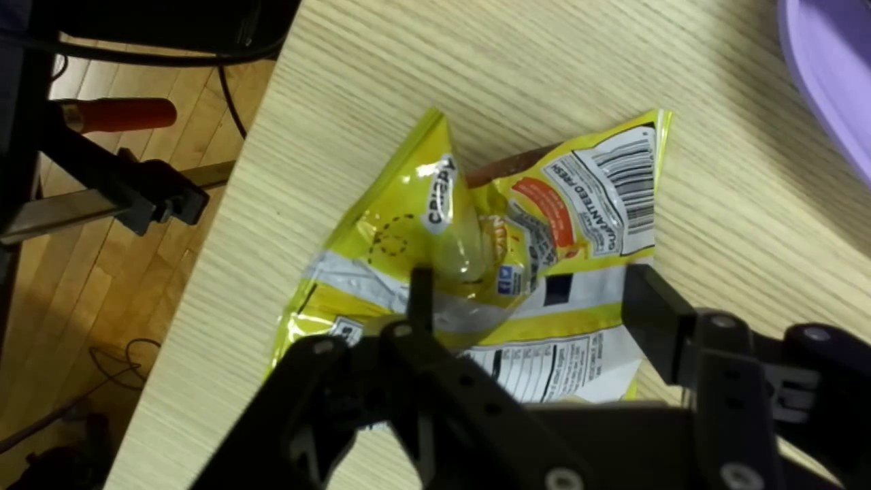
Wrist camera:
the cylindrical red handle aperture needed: 2.2 cm
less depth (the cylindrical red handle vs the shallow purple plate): the shallow purple plate
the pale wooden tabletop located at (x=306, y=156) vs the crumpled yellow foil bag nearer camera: the crumpled yellow foil bag
